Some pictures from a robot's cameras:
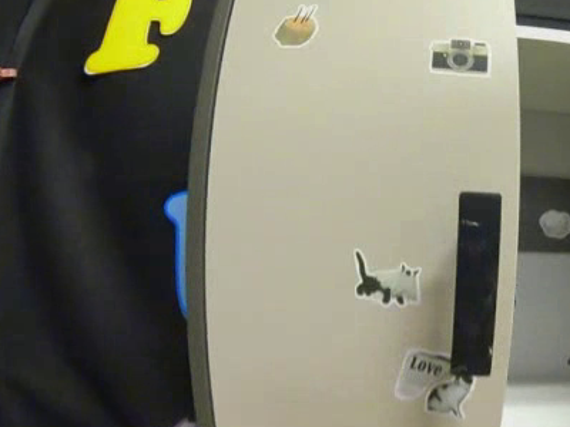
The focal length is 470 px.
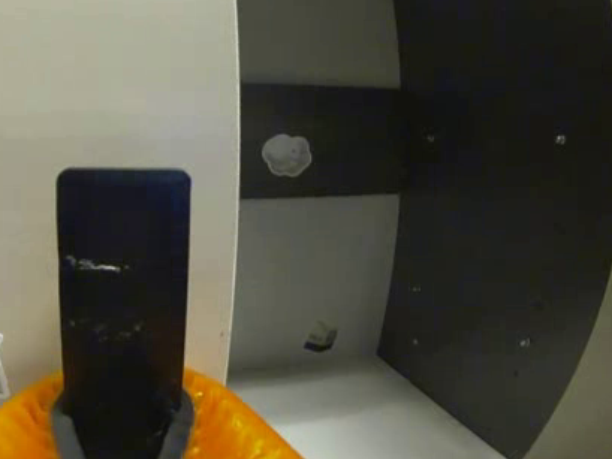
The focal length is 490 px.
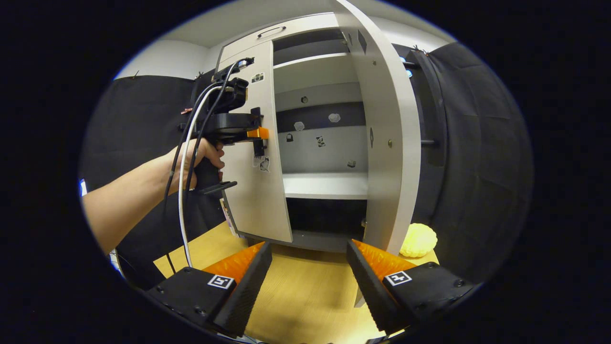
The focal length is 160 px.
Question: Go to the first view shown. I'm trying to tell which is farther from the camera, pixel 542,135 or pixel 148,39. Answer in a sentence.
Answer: Of pixel 542,135 and pixel 148,39, the more distant from the viewpoint is pixel 148,39.

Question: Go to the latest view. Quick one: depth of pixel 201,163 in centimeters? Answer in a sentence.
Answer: Pixel 201,163 is at a depth of 22 cm.

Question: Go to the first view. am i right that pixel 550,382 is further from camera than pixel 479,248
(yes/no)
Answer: Yes.

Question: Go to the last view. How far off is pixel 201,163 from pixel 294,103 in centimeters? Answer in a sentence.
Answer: Taking depth into account, pixel 294,103 and pixel 201,163 are 49 cm apart.

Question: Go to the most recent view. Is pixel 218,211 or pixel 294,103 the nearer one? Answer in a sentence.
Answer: The nearer to the camera, of pixel 218,211 and pixel 294,103, is pixel 294,103.

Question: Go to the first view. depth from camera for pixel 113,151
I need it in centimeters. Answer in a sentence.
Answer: The distance from the camera to pixel 113,151 is 87 cm.

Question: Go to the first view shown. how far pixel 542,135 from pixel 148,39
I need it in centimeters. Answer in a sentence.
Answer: As the crow flies, pixel 542,135 to pixel 148,39 is 78 cm.

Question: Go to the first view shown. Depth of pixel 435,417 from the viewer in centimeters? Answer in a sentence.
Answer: In camera coordinates, pixel 435,417 has a depth of 32 cm.

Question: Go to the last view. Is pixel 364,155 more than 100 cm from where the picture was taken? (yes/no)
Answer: No.

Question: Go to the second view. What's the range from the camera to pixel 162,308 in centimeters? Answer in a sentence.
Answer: The camera is separated from pixel 162,308 by 10 cm.

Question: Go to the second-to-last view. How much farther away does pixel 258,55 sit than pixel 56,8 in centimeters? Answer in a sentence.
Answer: Along the optical axis, pixel 258,55 is offset behind pixel 56,8 by 32 cm.

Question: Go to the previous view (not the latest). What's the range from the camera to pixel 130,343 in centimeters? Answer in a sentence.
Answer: Looking through the camera, pixel 130,343 is about 10 cm away.

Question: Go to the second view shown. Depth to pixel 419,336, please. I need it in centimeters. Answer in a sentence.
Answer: The distance from the camera to pixel 419,336 is 49 cm.

